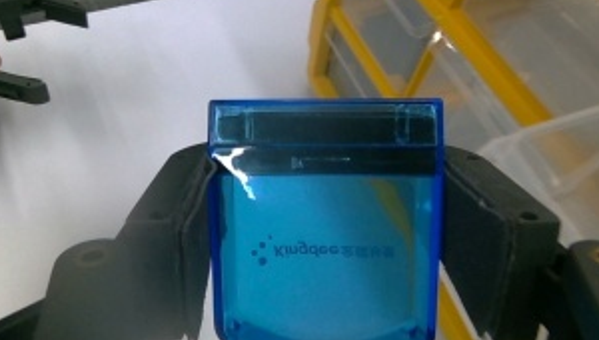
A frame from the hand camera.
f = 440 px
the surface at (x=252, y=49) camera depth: 0.52 m
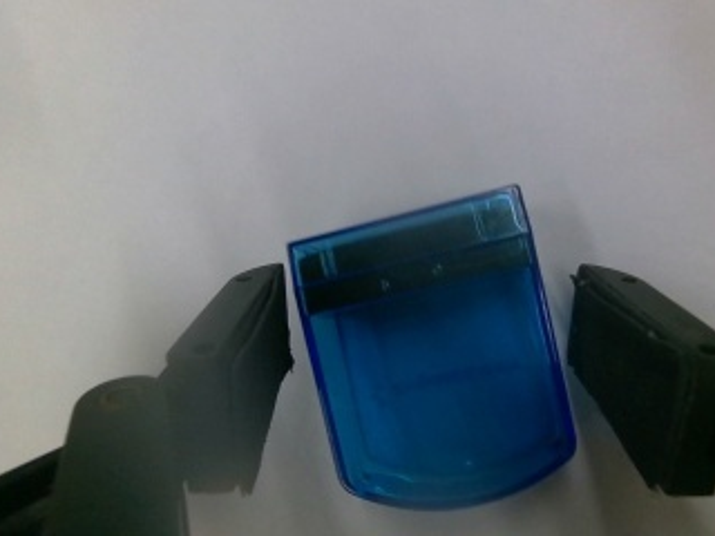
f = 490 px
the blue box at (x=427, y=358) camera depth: 0.08 m
